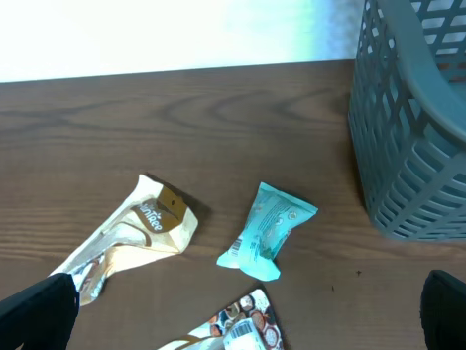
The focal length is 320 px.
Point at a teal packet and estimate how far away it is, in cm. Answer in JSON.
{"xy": [281, 212], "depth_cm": 40.2}
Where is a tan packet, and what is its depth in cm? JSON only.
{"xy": [144, 234], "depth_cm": 38.9}
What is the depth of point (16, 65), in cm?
59.6
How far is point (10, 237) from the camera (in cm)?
46.6
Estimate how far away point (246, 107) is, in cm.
53.6
